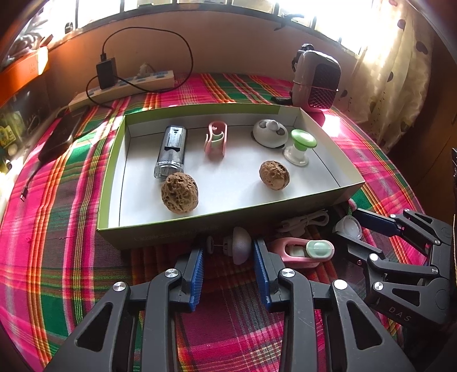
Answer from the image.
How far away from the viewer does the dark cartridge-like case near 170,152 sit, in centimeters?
About 14.9 centimeters.
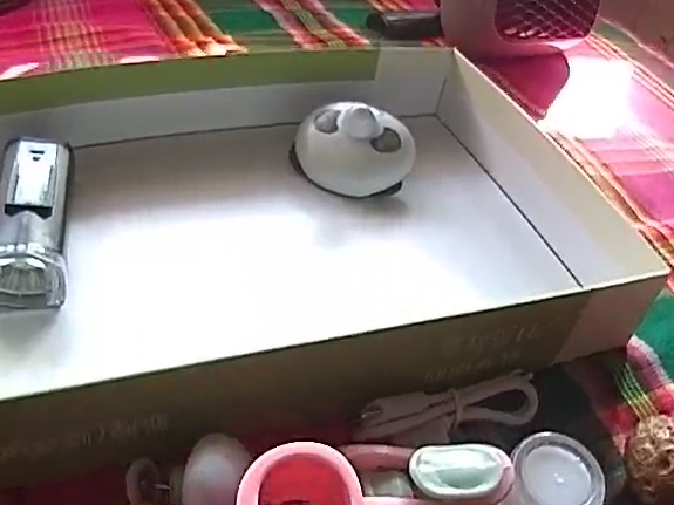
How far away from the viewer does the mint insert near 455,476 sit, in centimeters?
About 16.2 centimeters.
